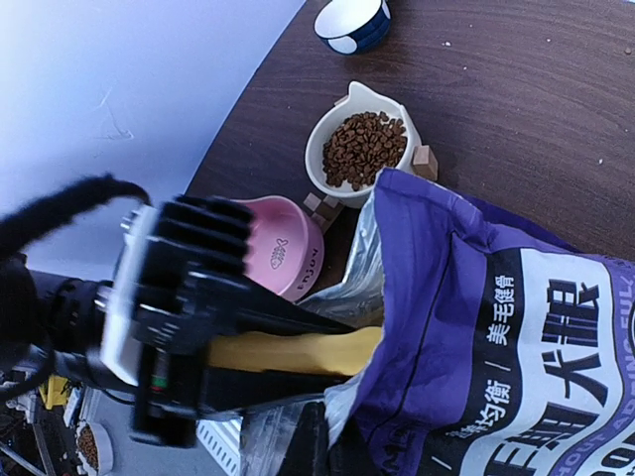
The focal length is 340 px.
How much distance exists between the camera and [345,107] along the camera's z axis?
374 millimetres

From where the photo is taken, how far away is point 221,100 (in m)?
0.60

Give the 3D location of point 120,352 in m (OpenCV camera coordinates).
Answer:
(-0.064, 0.037, 0.090)

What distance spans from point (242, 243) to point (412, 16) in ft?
1.70

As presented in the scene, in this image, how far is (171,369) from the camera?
119 mm

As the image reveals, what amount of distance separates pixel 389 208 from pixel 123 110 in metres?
0.56

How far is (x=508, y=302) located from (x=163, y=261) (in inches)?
6.31

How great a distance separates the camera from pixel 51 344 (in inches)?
4.57

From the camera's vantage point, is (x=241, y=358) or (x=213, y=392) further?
(x=241, y=358)

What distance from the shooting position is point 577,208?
0.839 feet

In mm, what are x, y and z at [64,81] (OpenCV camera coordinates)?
(-420, -251, 396)

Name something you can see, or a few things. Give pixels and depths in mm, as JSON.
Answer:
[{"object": "white bowl", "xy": [322, 125], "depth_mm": 384}, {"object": "scoop handle", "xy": [298, 352], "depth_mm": 151}]

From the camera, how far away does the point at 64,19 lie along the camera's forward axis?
0.35 metres

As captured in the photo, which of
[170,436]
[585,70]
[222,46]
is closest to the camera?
[170,436]

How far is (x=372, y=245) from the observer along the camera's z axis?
136 millimetres

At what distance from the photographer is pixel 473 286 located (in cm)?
15.5

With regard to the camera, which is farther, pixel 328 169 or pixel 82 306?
pixel 328 169

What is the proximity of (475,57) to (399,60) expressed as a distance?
4.27 inches
